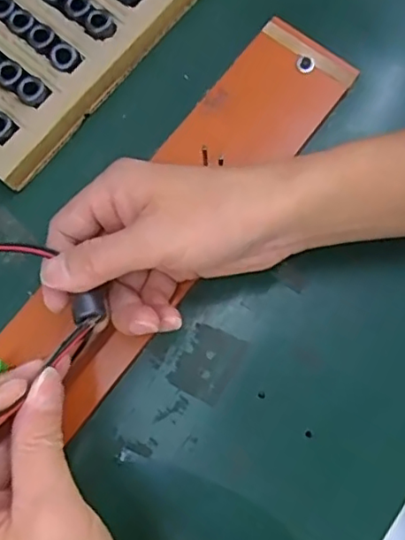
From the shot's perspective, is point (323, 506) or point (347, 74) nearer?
point (323, 506)

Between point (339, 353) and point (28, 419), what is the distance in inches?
7.30

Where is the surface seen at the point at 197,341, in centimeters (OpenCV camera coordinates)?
(-0.3, 4.3, 36.3)

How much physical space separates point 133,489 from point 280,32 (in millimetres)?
306

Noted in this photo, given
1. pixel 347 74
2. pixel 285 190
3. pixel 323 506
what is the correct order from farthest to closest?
pixel 347 74
pixel 323 506
pixel 285 190

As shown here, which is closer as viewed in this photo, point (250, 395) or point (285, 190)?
point (285, 190)

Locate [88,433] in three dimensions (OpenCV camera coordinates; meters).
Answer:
(-0.066, 0.094, 0.352)

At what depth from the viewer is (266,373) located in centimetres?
36.0

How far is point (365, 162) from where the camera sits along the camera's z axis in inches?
11.79

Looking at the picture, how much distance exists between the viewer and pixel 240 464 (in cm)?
35.0

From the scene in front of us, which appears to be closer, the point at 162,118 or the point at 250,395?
the point at 250,395

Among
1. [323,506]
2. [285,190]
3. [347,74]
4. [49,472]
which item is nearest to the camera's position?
[49,472]

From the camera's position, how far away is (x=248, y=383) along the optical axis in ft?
1.18

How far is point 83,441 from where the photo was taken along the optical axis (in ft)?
1.15

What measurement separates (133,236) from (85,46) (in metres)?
0.16

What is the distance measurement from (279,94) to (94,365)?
0.21 meters

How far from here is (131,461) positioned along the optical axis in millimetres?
349

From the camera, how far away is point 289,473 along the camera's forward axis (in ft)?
1.14

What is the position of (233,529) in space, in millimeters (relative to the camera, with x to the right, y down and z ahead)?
(18, 145, 344)

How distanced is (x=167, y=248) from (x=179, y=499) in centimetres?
15.2

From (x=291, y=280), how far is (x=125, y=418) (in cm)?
12.9

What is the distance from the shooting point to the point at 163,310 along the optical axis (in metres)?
0.31

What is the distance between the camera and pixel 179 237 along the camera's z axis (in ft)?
0.94
